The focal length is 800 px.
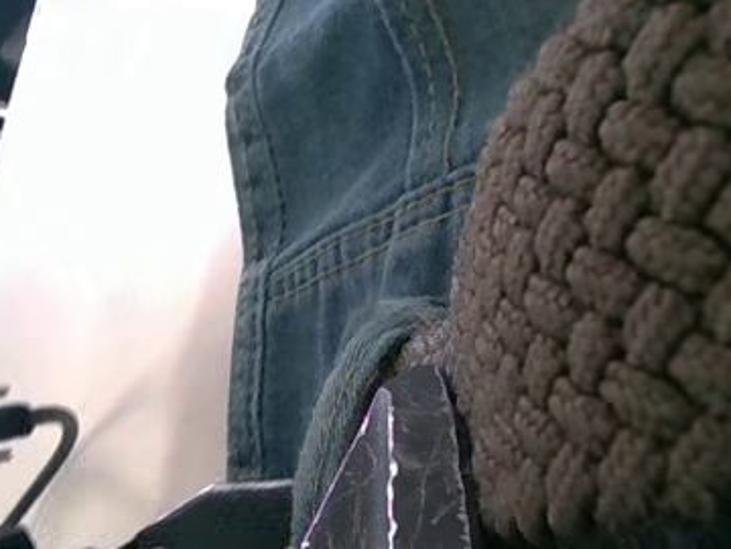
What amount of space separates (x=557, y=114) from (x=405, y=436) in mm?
31

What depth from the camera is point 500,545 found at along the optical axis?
6.4 cm

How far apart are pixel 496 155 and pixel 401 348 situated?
5.6cm

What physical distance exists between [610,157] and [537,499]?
0.026m

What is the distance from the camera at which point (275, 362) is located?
227 millimetres

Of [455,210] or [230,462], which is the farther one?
[230,462]

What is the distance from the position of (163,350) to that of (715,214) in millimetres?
274

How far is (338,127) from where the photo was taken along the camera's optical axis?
0.748 ft

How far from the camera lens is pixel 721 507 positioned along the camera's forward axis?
5.4cm

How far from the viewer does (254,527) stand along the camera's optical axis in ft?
0.573

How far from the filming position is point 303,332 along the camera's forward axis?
220 millimetres

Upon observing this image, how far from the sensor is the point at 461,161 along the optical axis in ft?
0.600

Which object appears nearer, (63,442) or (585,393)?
(585,393)

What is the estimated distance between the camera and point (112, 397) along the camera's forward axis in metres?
0.336

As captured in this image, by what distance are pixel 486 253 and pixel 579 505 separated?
0.079 feet

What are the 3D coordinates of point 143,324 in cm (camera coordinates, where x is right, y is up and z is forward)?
(-9.0, -2.1, 33.0)

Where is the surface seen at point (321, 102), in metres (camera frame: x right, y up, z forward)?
(-0.012, 0.049, 0.233)

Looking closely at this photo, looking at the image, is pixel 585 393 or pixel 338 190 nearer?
pixel 585 393

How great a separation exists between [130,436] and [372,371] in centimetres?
21.2

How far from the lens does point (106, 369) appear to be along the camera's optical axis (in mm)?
349

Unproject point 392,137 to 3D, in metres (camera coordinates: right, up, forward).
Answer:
(0.007, 0.035, 0.208)

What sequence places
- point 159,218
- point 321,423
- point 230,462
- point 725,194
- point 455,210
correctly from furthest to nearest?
1. point 159,218
2. point 230,462
3. point 455,210
4. point 321,423
5. point 725,194

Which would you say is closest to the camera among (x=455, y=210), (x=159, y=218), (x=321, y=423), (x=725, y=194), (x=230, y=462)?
(x=725, y=194)
